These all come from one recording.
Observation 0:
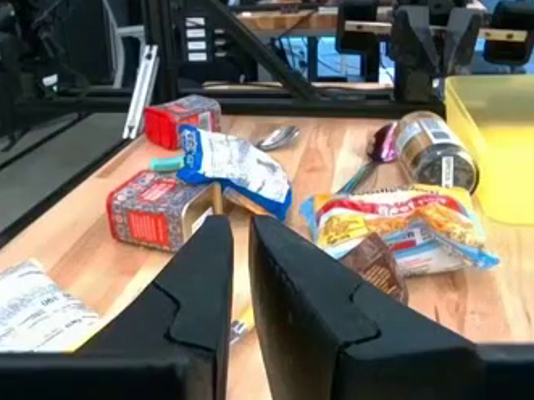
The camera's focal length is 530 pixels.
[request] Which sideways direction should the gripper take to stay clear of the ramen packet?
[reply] left
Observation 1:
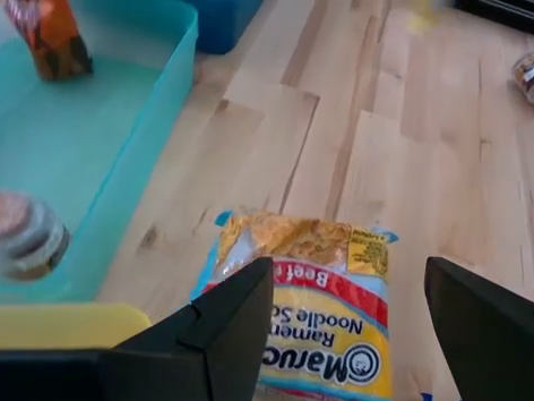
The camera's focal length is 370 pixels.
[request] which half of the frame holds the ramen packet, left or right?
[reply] left
